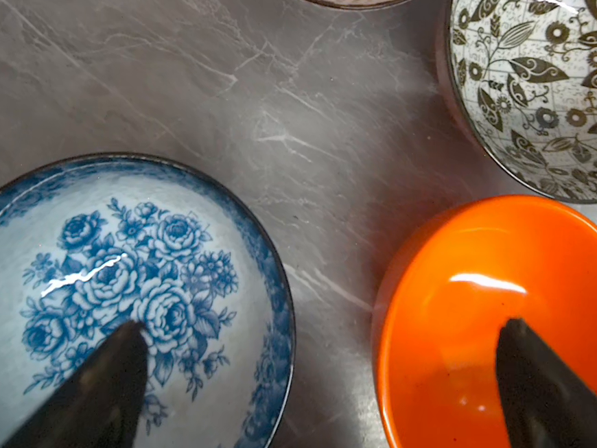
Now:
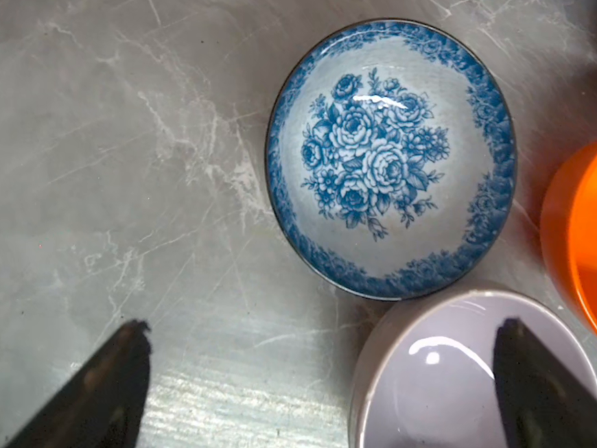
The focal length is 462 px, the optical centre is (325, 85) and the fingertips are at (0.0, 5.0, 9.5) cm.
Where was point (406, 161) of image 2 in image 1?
[191, 301]
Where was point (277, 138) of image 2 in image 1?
out of view
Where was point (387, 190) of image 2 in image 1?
[169, 347]
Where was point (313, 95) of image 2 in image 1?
[22, 261]
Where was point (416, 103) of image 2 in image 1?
[187, 225]
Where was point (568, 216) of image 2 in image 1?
[385, 336]
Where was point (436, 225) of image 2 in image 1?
[224, 394]
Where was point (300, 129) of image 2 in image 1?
[15, 312]
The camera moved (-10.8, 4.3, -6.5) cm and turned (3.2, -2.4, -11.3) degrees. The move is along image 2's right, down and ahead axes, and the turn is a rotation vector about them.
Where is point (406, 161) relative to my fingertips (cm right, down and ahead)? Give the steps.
Match in image 1: (191, 301)
Lens distortion: small
Corrected for the turn = (191, 301) rotated by (-3.2, 2.4, 11.3) degrees = (166, 301)
Shift in x = 166 - 406 = -240 px
Pixels from centre = 166 - 325 = -159 px
Depth = (focal length · move right - pixels from centre · move ahead) / shift = (462 · (-10.8) - (-159) · (-6.5)) / (-240) = (-4989.6 - 1033.5) / (-240) = -6023.1 / (-240) = 25.1 cm
Right of the camera ≈ 4.4 cm
Down from the camera ≈ 3.9 cm
Offset = (right, down, depth) - fingertips = (4.4, 3.9, 25.1) - (0.0, 5.0, 9.5) = (4.4, -1.1, 15.6) cm
Between the fingers? no
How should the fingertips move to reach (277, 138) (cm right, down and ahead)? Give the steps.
Match in image 1: out of view, so can't triangulate
Depth ≈ 20.5 cm
Right of the camera ≈ -2.1 cm
Down from the camera ≈ 2.2 cm
Offset = (right, down, depth) - fingertips = (-2.1, 2.2, 20.5) - (0.0, 5.0, 9.5) = (-2.1, -2.8, 11.0) cm
Between the fingers? no
